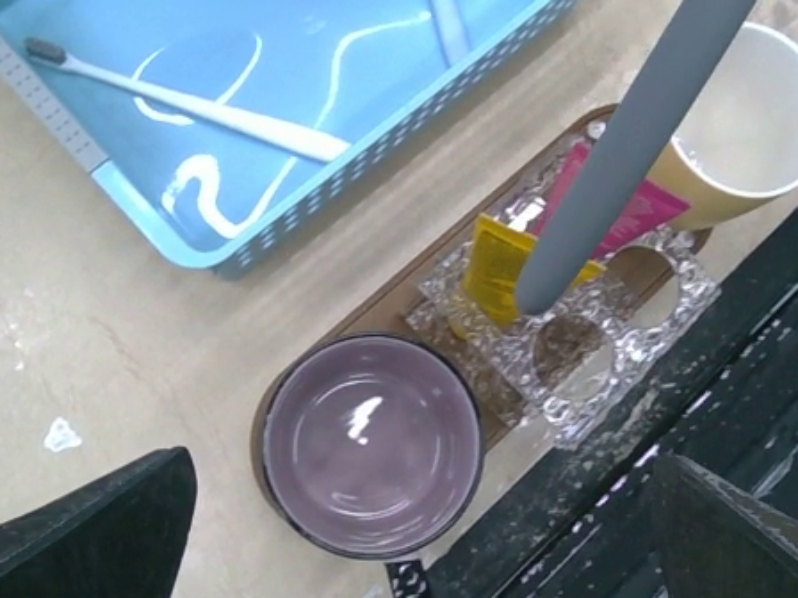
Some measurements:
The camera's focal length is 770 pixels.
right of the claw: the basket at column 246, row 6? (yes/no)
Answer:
no
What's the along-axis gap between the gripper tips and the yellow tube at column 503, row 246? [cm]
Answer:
12
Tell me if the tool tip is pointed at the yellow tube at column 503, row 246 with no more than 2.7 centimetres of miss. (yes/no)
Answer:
no
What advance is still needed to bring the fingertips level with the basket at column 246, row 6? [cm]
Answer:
35
